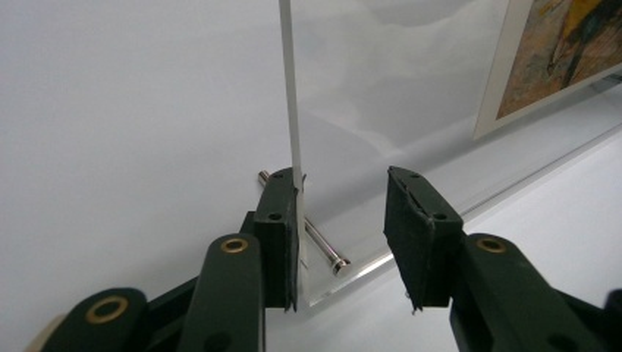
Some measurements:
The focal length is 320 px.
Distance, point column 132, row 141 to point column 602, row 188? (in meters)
0.283 meters.
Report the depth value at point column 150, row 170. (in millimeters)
156 millimeters.
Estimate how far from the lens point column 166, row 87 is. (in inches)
7.5 inches.
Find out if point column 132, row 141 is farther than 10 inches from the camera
No.
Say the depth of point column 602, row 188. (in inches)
8.0 inches.
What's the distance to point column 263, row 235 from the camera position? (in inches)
3.0 inches.
